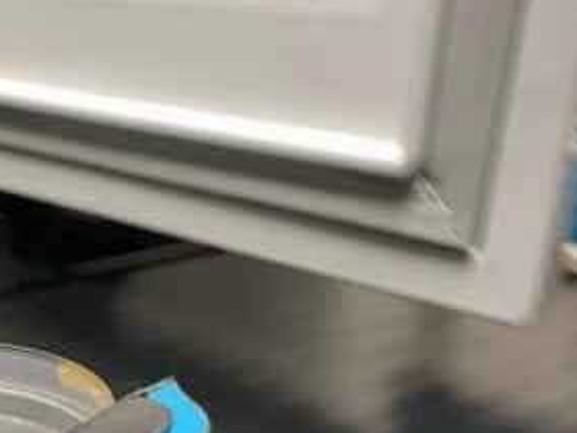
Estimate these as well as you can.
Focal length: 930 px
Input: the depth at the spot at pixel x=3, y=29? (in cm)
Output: 37.7 centimetres
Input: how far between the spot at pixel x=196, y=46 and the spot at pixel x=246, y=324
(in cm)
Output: 11.2 centimetres
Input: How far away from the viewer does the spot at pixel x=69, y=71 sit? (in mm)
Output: 360 millimetres
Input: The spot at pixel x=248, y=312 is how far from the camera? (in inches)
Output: 15.1 inches
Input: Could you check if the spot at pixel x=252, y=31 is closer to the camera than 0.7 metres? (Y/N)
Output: Y
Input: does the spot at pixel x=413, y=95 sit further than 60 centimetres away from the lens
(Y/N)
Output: N
